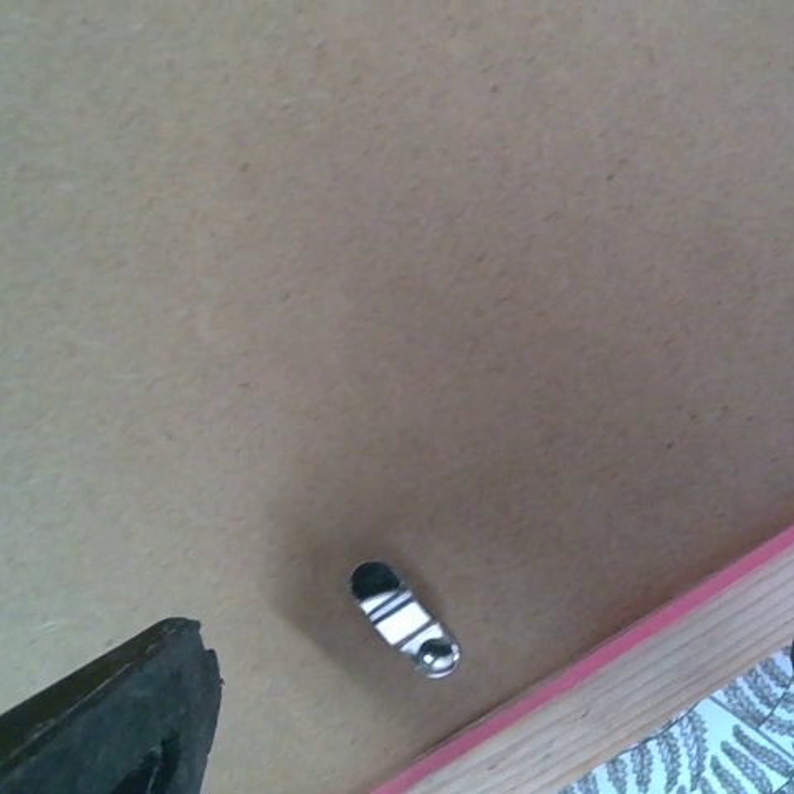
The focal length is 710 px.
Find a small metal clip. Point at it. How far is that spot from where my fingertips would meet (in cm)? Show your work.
Where the fingertips would meet: at (507, 656), depth ≈ 9.5 cm
Small metal clip: at (414, 632), depth ≈ 12.0 cm
Forward = object depth - fingertip depth = 12.0 - 9.5 = 2.5 cm
Right of the fingertips ≈ -1.5 cm
Down from the fingertips ≈ 0.5 cm
Straight-line distance = √(forward² + right² + down²) = √(2.5² + (-1.5)² + 0.5²) = 3.0 cm
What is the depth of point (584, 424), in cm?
11.9
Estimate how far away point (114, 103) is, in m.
0.107
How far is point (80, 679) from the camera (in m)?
0.072
